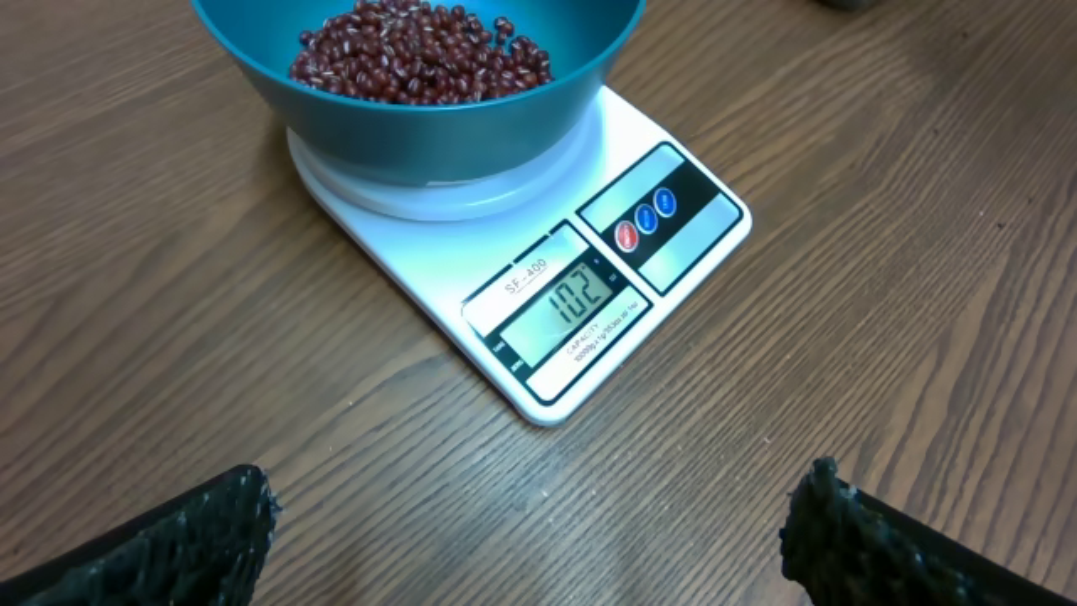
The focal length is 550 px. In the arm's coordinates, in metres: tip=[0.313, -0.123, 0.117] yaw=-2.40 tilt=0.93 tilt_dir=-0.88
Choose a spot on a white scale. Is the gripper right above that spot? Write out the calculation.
White scale: at (551, 255)
Where the gripper would land: (514, 544)
Error right in the picture ~ 0.013 m
Error up in the picture ~ 0.116 m
Picture right, in the arm's axes = (cos(yaw), sin(yaw)) = (cos(-2.40), sin(-2.40)) = (-0.737, -0.675)
Picture up, in the arm's axes = (-sin(yaw), cos(yaw)) = (0.675, -0.737)
Move = error right * picture right + error up * picture up = 0.013 * (-0.737, -0.675) + 0.116 * (0.675, -0.737) = (0.069, -0.094) m
Target = tip + move = (0.313, -0.123) + (0.069, -0.094) = (0.382, -0.217) m
Distance to move = sqrt(0.069**2 + (-0.094)**2) = 0.117 m
Lined up (within 0.02 m)? 0.117 >= 0.02, so no
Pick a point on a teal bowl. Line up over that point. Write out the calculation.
Teal bowl: at (428, 143)
Where the gripper would land: (514, 544)
Error right in the picture ~ -0.035 m
Error up in the picture ~ 0.117 m
Picture right, in the arm's axes = (cos(yaw), sin(yaw)) = (cos(-2.40), sin(-2.40)) = (-0.737, -0.675)
Picture up, in the arm's axes = (-sin(yaw), cos(yaw)) = (0.675, -0.737)
Move = error right * picture right + error up * picture up = -0.035 * (-0.737, -0.675) + 0.117 * (0.675, -0.737) = (0.105, -0.063) m
Target = tip + move = (0.313, -0.123) + (0.105, -0.063) = (0.418, -0.186) m
Distance to move = sqrt(0.105**2 + (-0.063)**2) = 0.122 m
Lined up before moving (within 0.02 m)? 0.122 >= 0.02, so no
